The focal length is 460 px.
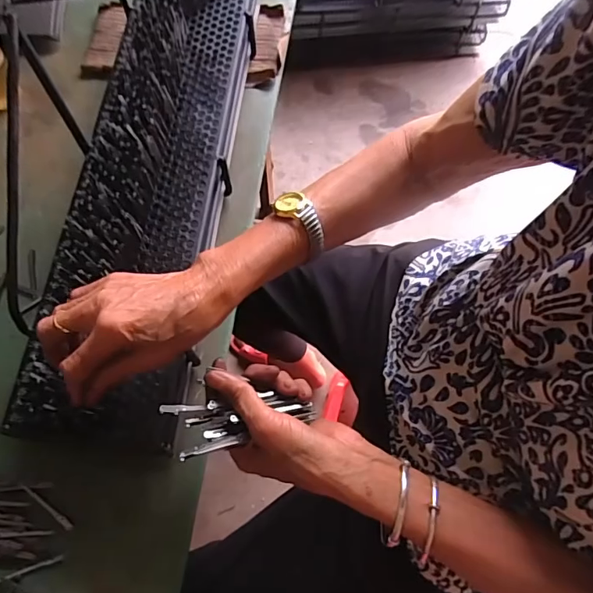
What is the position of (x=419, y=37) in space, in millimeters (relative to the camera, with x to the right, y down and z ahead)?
(363, -770, 1511)

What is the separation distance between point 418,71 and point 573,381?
4.985ft

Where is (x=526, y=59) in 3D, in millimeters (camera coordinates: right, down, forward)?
(132, -135, 293)

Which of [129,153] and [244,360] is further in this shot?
[244,360]

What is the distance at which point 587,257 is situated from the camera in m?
0.243

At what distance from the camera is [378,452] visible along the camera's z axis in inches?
12.84

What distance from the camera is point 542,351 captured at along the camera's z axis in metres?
0.298

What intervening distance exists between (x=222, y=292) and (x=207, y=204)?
0.548 ft

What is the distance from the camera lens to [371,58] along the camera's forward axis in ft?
5.107

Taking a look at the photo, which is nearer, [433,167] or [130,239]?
[433,167]

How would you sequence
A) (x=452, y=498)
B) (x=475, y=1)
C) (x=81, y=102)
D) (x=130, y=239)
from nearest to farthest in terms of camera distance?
(x=452, y=498) < (x=130, y=239) < (x=81, y=102) < (x=475, y=1)

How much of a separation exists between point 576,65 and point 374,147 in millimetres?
175

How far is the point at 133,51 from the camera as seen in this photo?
0.552 metres

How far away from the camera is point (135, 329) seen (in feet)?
1.031

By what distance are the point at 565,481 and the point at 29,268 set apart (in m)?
0.554

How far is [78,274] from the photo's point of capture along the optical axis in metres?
0.422

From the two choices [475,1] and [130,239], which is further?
[475,1]

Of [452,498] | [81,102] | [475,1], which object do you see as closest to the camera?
[452,498]

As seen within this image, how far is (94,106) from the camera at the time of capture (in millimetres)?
655

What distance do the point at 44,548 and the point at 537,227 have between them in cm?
48.3

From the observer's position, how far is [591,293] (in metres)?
0.249

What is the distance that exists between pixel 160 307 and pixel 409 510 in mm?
224

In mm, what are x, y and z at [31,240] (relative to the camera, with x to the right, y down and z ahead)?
(-319, -63, 541)
